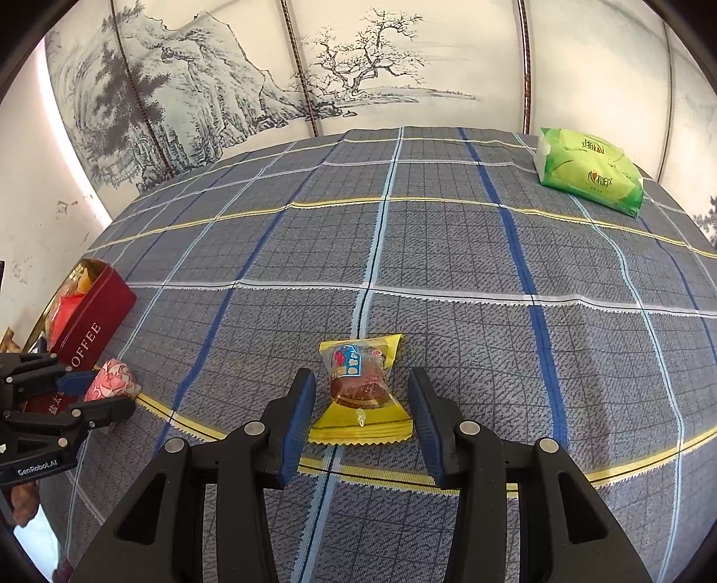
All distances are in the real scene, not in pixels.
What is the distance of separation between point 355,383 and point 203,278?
185 millimetres

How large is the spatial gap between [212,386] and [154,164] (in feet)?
2.94

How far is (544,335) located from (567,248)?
94mm

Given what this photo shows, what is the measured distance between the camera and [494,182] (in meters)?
0.25

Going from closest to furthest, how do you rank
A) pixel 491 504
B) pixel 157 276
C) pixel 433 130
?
pixel 491 504
pixel 157 276
pixel 433 130

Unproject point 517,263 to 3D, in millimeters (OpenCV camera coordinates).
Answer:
(110, -29, 168)

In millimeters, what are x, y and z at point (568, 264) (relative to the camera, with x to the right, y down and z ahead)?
(153, -29, 159)

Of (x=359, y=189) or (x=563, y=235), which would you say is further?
(x=359, y=189)

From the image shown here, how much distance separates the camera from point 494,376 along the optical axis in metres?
0.12

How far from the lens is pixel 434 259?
182 millimetres

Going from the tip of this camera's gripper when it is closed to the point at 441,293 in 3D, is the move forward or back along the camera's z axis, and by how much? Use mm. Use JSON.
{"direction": "forward", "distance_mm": 33}

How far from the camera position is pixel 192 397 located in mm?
140

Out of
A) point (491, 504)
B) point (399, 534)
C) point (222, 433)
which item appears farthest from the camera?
point (222, 433)

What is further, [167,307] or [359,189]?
[359,189]

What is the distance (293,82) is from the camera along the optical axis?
1.545ft

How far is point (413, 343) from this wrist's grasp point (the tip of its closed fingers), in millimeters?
35

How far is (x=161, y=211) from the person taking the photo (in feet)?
1.28

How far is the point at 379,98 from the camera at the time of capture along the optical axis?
0.48 metres

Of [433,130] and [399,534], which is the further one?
[433,130]

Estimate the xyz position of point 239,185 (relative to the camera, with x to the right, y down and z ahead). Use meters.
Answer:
(-0.177, -0.175, 0.353)

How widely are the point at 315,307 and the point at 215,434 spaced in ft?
0.32

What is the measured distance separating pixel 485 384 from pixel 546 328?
5.3 centimetres

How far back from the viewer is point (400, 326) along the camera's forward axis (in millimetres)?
152

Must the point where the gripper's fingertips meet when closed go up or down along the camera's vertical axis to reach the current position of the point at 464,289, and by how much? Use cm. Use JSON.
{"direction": "up", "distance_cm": 4.6}

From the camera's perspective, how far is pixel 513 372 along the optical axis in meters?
0.12

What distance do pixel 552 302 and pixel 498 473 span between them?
0.425ft

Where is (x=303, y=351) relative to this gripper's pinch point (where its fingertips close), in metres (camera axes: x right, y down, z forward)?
(-0.033, -0.010, 0.023)
